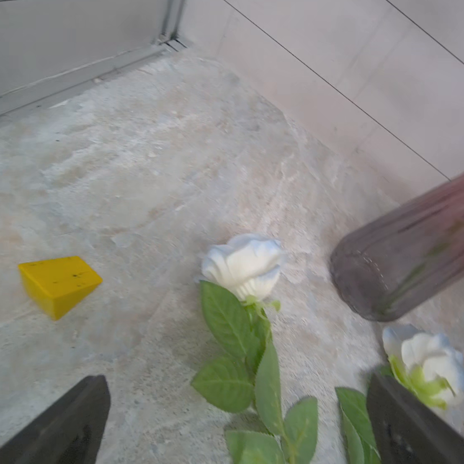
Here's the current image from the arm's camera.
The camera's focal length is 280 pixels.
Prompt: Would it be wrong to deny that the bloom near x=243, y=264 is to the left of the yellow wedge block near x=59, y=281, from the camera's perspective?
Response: no

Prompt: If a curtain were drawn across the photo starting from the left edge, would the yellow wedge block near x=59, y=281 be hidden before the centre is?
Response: yes

